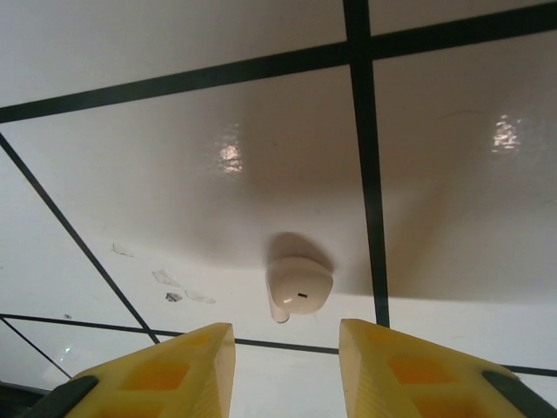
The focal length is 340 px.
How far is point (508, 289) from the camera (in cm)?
8.6
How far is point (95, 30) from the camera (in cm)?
6.9
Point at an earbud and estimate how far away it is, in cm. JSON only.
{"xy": [298, 282], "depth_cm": 9.2}
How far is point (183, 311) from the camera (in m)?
0.132
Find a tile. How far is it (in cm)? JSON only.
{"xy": [188, 186], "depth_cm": 9.0}
